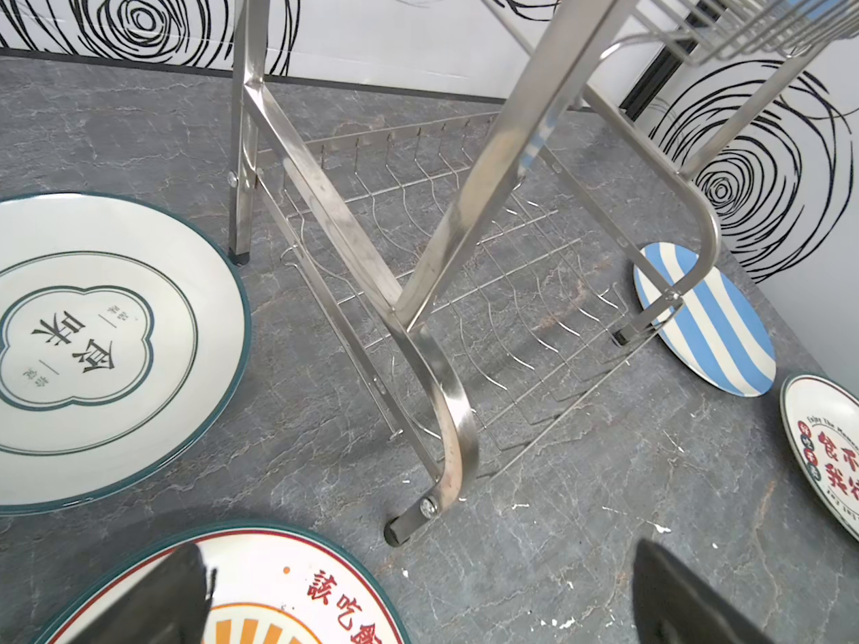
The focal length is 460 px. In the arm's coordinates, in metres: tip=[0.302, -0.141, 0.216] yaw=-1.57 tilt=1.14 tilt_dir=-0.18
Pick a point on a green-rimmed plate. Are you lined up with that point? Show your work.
Green-rimmed plate: pixel (306, 640)
Spot straight below the gripper: (283, 631)
Gap right in the picture ≈ 0.013 m
Gap up in the picture ≈ -0.003 m
Picture right, in the arm's axes = (cos(yaw), sin(yaw)) = (cos(-1.57), sin(-1.57)) = (0.001, -1.000)
Picture up, in the arm's axes = (-sin(yaw), cos(yaw)) = (1.000, 0.001)
Move = gap right × picture right + gap up × picture up = 0.013 × (0.001, -1.000) + (-0.003) × (1.000, 0.001) = (-0.003, -0.013) m
New position = tip + move = (0.302, -0.141) + (-0.003, -0.013) = (0.299, -0.154) m
Distance to move = √((-0.003)² + (-0.013)²) = 0.013 m
Lined up (within 0.02 m)? 0.013 < 0.02, so yes
